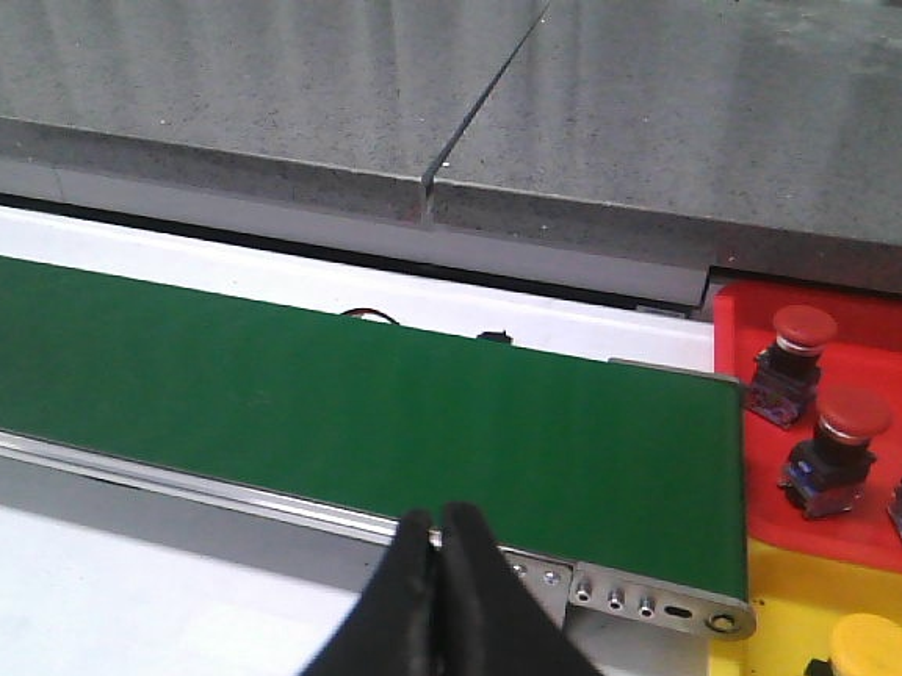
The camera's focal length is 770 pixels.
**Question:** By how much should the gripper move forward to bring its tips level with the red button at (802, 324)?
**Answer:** 36 cm

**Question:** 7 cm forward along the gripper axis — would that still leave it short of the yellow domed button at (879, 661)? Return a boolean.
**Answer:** true

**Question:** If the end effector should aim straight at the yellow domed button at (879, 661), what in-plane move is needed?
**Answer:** 18 cm to the right, 15 cm down

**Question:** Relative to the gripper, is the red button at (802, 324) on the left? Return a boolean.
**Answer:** false

